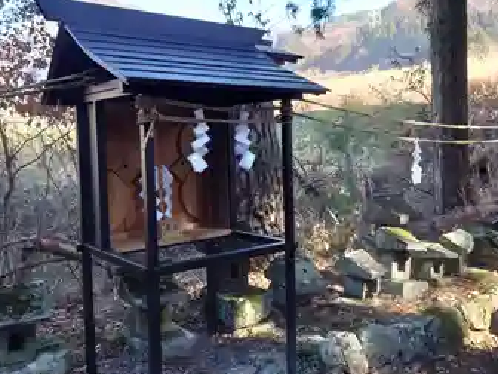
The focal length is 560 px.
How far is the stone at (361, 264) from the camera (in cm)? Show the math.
Edges: (339, 258), (386, 271)
Real size ≈ 33.9 cm
Size in pixels = √((386 − 339)² + (271 − 258)²) = 49 px
Distance from the camera = focal length × real size ÷ size in pixels = 560 × 33.9 ÷ 49 = 387.4 cm
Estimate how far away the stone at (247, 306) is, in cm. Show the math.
Edges: (217, 308), (270, 308)
Real size ≈ 30.0 cm
Size in pixels = 270 − 217 = 53 px
Distance from the camera = focal length × real size ÷ size in pixels = 560 × 30.0 ÷ 53 = 317.0 cm
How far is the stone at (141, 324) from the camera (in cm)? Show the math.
Edges: (125, 322), (172, 322)
Real size ≈ 23.8 cm
Size in pixels = 172 − 125 = 47 px
Distance from the camera = focal length × real size ÷ size in pixels = 560 × 23.8 ÷ 47 = 283.6 cm
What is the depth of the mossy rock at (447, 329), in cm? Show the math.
Edges: (433, 305), (459, 349)
Real size ≈ 32.8 cm
Size in pixels = √((459 − 433)² + (349 − 305)²) = 51 px
Distance from the camera = focal length × real size ÷ size in pixels = 560 × 32.8 ÷ 51 = 360.2 cm
